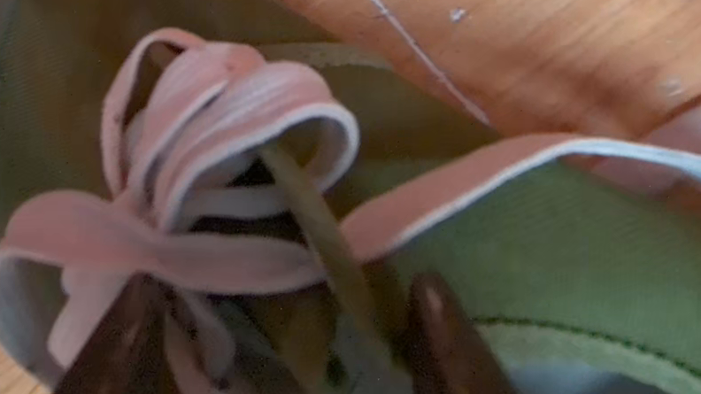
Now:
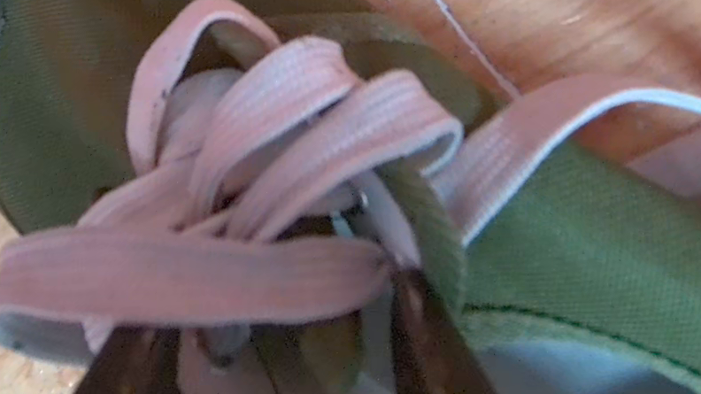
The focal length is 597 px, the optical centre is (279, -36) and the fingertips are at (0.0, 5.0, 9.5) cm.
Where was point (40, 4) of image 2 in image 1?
[34, 63]
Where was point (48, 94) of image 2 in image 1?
[41, 151]
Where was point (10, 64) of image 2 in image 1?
[5, 123]
